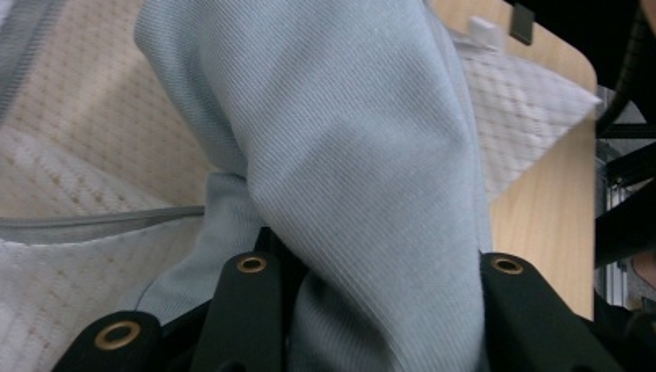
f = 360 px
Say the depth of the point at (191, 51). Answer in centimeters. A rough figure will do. roughly 9 cm
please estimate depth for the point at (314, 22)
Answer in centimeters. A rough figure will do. roughly 8 cm
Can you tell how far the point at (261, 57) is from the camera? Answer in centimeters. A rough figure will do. roughly 8 cm
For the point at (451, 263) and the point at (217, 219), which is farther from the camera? the point at (217, 219)
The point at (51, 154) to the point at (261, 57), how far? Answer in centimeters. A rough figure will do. roughly 12 cm
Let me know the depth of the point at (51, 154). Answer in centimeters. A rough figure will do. roughly 15 cm
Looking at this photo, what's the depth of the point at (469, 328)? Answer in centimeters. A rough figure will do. roughly 6 cm
